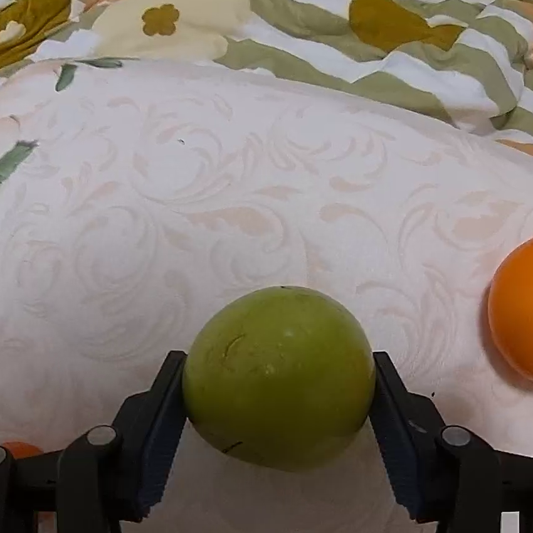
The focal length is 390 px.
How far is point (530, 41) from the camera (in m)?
0.436
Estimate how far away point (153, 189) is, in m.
0.180
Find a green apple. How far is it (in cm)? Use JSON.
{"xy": [278, 379], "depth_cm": 9.0}
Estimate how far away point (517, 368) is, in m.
0.118
